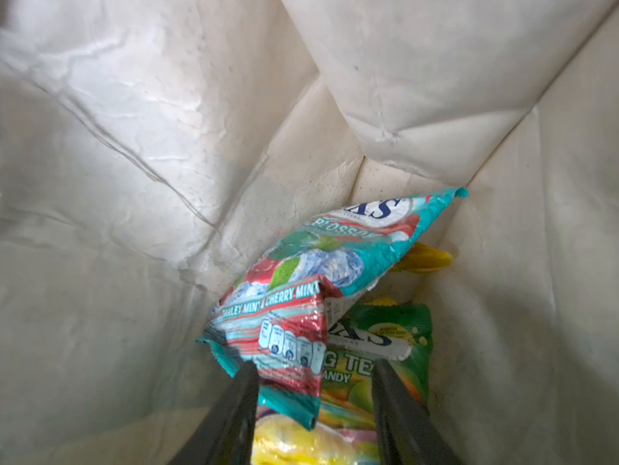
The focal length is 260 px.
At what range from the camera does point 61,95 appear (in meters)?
0.109

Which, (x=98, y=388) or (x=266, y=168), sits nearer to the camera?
(x=98, y=388)

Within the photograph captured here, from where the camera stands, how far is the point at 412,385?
145 mm

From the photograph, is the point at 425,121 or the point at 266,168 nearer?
the point at 425,121

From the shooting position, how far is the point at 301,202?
23.2 centimetres

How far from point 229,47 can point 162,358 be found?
0.166m

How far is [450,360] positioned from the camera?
0.168 meters

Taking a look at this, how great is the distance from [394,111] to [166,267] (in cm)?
15.4

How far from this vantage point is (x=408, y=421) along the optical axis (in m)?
0.065

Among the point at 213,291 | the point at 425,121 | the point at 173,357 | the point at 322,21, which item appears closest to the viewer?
the point at 322,21

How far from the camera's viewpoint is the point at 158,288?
0.529 feet

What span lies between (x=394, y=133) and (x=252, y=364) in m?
0.122

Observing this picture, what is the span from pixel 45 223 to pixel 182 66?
3.51 inches

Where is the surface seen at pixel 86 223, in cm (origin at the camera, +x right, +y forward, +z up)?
(-11.0, 13.1, 0.4)

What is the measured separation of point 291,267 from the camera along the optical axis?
0.137 meters

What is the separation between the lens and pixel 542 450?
11.1 cm

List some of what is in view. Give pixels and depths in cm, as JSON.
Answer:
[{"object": "blue-red packet", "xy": [317, 273], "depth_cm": 12.2}, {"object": "green-yellow packet", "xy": [385, 342], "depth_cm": 16.4}]

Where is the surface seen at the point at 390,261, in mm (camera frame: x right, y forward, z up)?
(42, 135, -14)
